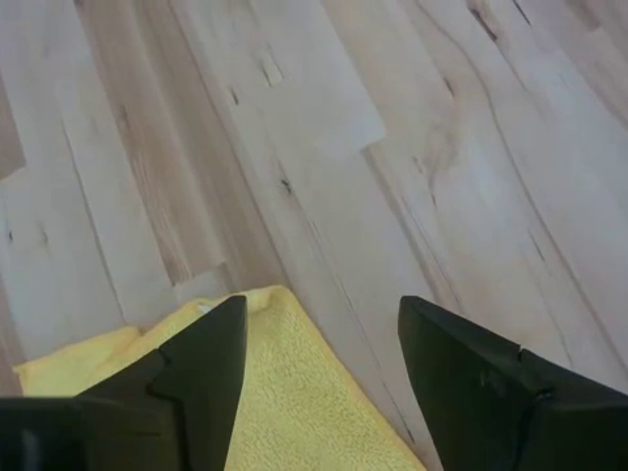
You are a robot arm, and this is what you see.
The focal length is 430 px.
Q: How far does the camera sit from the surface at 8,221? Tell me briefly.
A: The surface at 8,221 is at a depth of 32.7 centimeters.
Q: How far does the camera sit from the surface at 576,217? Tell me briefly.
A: The surface at 576,217 is at a depth of 24.5 centimeters.
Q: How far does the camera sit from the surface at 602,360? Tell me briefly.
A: The surface at 602,360 is at a depth of 23.4 centimeters.
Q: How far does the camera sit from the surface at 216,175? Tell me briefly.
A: The surface at 216,175 is at a depth of 29.3 centimeters.
